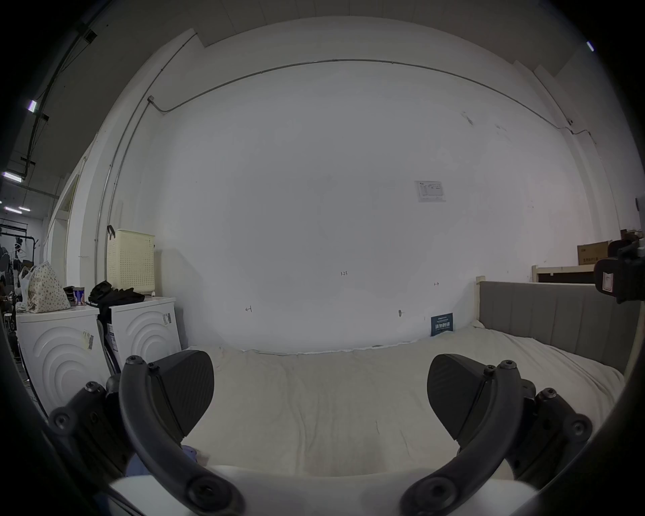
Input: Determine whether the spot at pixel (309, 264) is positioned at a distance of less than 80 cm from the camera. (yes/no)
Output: No
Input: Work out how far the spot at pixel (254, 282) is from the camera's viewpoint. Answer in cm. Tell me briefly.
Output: Roughly 119.0 cm from the viewpoint.
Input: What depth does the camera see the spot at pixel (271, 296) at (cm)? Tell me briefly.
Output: It's roughly 117.6 cm from the lens.
